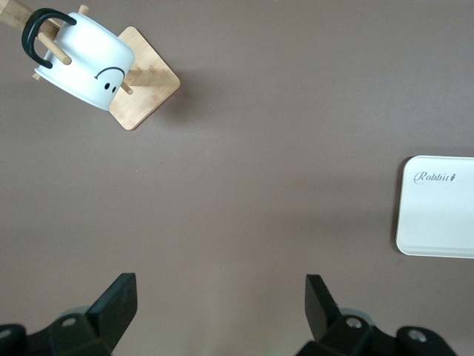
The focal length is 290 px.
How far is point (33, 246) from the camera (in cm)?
67.8
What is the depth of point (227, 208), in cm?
64.8
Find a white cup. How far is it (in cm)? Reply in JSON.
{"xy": [102, 58], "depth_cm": 34.1}
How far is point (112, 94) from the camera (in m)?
0.372
